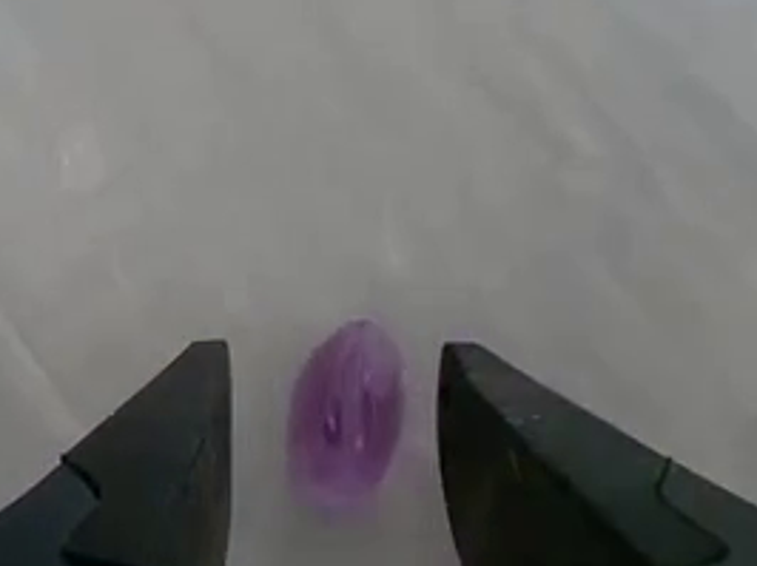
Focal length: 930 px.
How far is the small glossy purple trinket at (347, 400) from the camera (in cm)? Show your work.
Physical size ~ 2.5 cm
Edges: (347, 322), (347, 504)
Size in the image = 504 - 322 = 182 px
Distance from the camera = focal length * physical size / size in the image = 930 * 2.5 / 182 = 12.8 cm
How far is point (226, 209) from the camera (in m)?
0.137
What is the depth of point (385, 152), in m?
0.134
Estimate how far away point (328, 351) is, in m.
0.131
